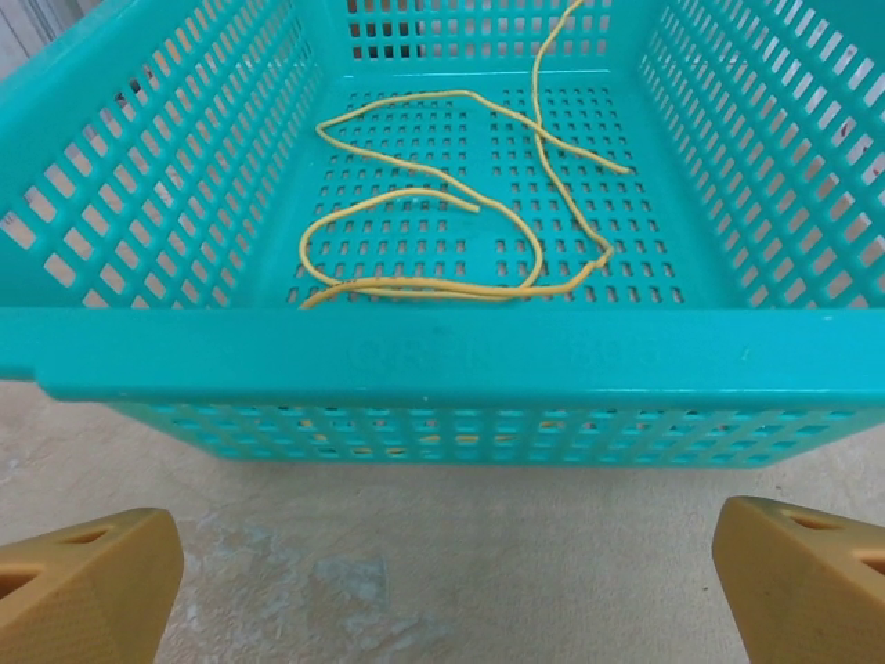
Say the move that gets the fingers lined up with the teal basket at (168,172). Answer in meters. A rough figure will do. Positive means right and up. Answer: (-0.10, 0.04)
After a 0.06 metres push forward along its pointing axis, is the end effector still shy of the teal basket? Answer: yes
